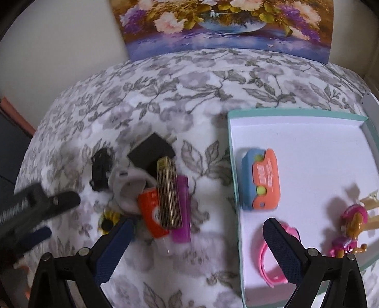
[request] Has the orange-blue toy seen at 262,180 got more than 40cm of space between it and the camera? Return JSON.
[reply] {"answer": false}
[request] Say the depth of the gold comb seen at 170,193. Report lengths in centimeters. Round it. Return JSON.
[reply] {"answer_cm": 16}
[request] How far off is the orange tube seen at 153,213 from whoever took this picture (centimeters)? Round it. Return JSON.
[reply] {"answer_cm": 15}
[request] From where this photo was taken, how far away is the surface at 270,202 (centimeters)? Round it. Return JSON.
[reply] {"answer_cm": 14}
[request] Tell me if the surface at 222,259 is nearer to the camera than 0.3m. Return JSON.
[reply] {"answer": true}
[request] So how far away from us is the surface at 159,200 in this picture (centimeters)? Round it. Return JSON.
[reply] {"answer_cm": 16}
